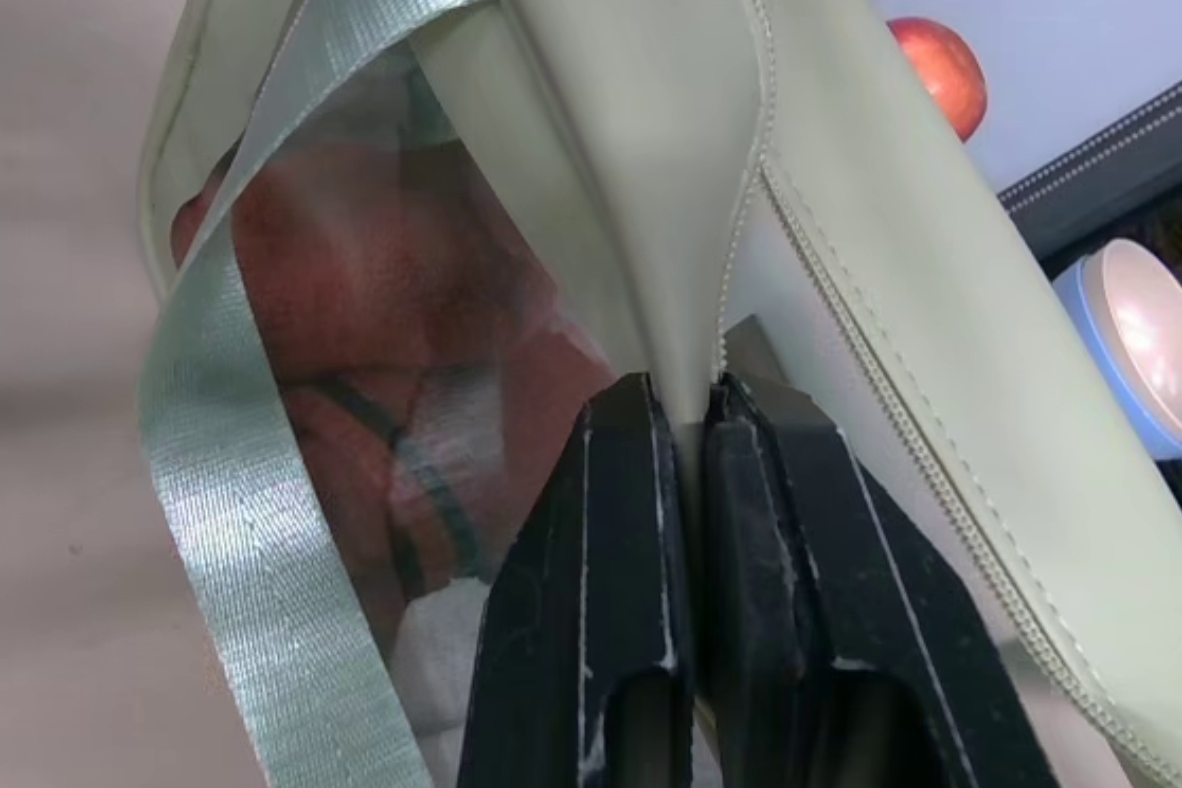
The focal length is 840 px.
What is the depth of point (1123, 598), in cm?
9.9
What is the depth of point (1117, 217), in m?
0.774
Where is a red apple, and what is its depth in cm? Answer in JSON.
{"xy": [937, 45], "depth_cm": 45.7}
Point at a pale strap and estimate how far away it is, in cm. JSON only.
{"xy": [316, 697], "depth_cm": 14.3}
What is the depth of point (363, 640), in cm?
14.8
